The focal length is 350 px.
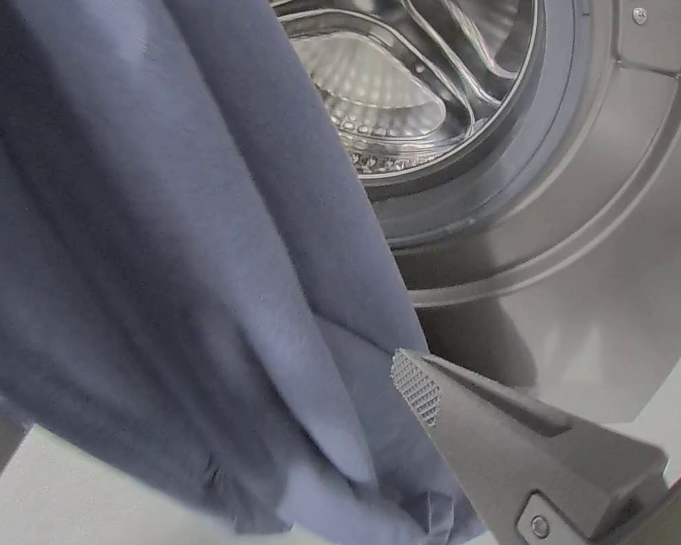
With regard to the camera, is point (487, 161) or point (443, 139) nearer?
point (487, 161)

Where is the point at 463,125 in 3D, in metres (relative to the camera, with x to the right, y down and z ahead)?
(0.183, -0.194, 0.481)

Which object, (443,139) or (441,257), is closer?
(441,257)

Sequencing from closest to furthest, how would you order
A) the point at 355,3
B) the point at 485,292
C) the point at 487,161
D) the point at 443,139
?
1. the point at 487,161
2. the point at 485,292
3. the point at 355,3
4. the point at 443,139

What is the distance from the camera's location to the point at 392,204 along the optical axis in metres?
0.30

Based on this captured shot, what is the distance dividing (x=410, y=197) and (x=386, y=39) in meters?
0.27

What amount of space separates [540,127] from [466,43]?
0.970ft

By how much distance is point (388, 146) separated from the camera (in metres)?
0.53

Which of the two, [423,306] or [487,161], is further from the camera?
[423,306]

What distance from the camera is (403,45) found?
41.8 centimetres

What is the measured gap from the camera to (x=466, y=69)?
1.393 ft

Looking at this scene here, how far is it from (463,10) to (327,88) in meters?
0.23

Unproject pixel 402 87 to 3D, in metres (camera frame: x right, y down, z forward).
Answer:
(0.101, -0.254, 0.472)

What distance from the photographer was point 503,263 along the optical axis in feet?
0.89

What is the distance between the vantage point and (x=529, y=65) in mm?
213

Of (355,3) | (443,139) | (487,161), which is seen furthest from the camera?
(443,139)

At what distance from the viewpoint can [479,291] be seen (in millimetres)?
296

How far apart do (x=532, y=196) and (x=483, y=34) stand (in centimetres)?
30.1

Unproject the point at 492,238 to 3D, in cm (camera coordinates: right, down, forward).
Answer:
(10.9, -2.0, 25.8)

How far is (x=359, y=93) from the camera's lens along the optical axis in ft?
1.63

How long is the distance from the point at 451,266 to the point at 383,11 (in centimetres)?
33.4

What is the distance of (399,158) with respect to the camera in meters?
0.54

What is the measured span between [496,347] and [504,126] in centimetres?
19.6
